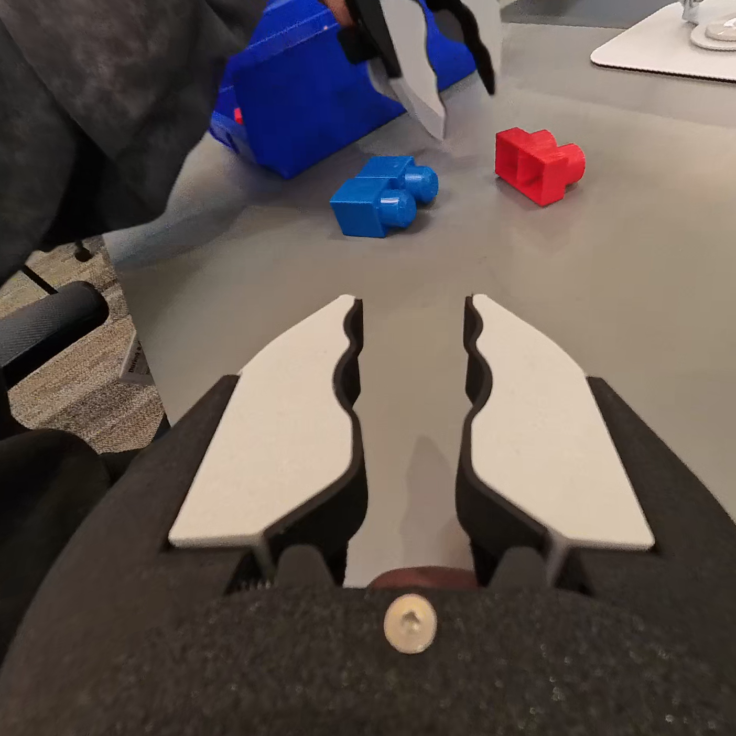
### Of the two, point (x=325, y=133) and point (x=722, y=141), which is closest to the camera?
point (x=722, y=141)

### How far is point (x=342, y=451) to point (x=31, y=263)?
about 114.4 in

### Give me the depth of point (x=688, y=723).
about 1.7 in

### Tell me the distance from the viewpoint to point (x=300, y=45).
about 13.3 in

### Is point (x=31, y=263) nearer to the point the photo was taken from than point (x=342, y=451)?
no

